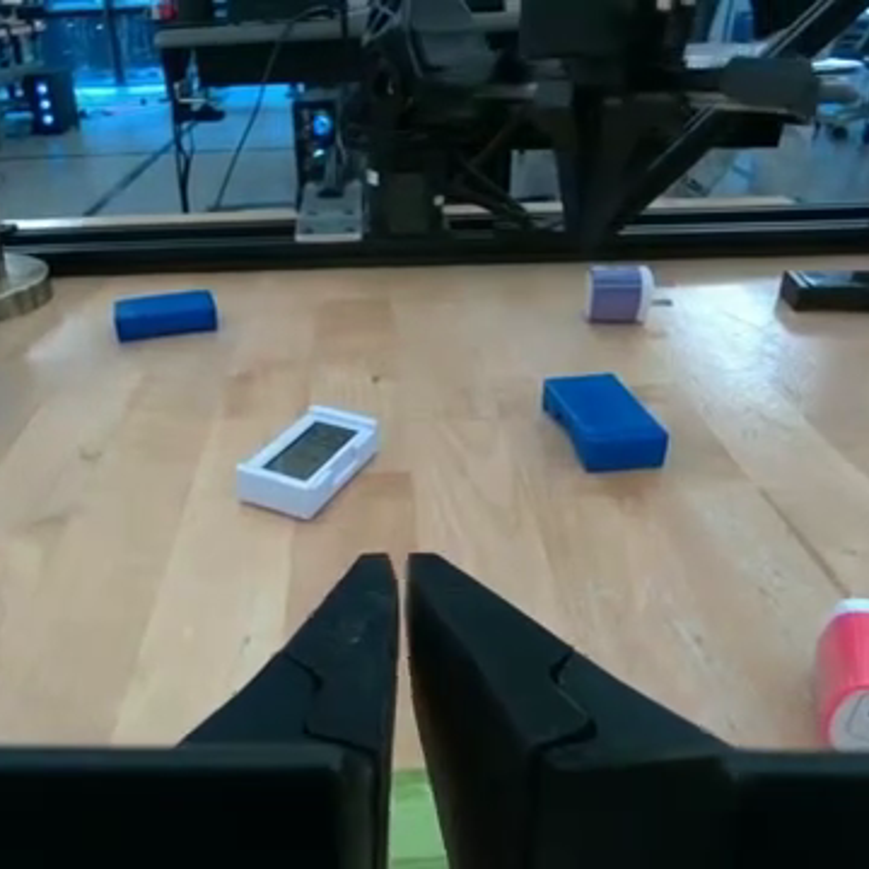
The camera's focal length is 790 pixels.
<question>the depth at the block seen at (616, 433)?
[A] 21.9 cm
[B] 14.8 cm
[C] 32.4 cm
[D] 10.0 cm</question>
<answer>C</answer>
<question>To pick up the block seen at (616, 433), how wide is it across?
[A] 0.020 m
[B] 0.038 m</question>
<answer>B</answer>
